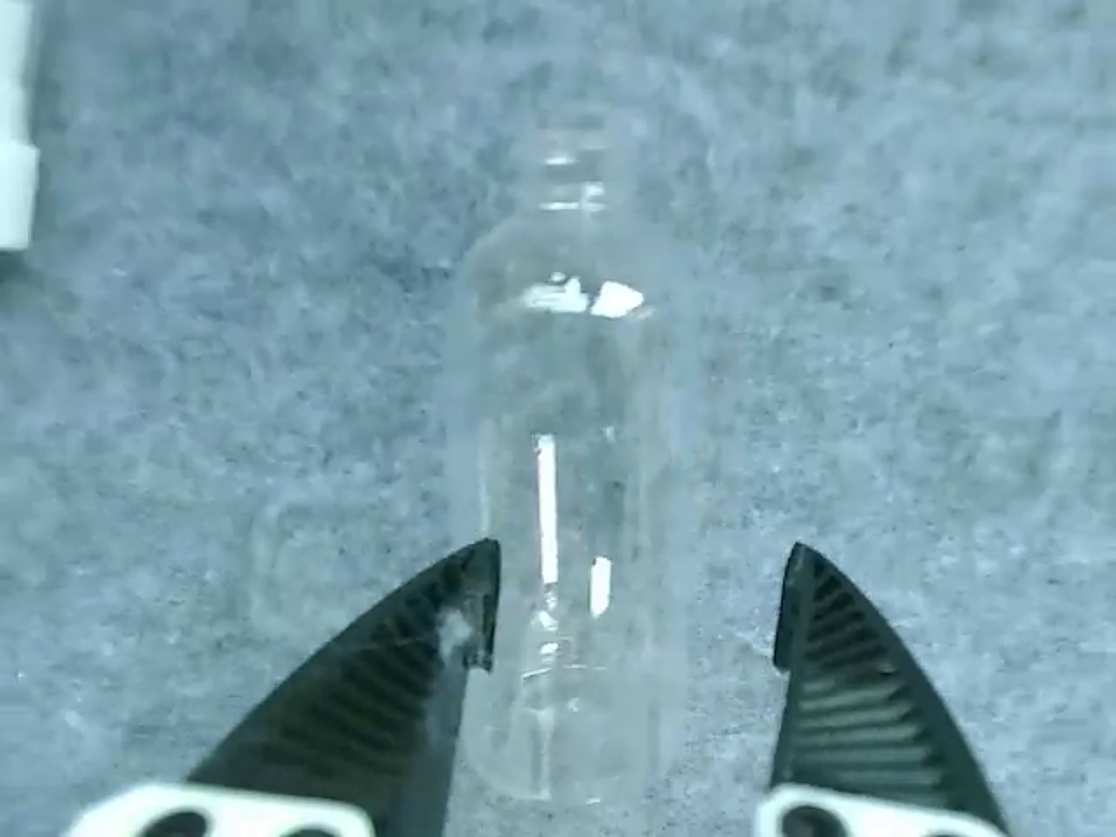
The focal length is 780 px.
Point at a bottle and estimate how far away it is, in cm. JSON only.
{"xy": [564, 347], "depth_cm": 14.7}
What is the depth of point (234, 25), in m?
0.129
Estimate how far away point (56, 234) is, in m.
0.136
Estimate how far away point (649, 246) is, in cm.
14.4
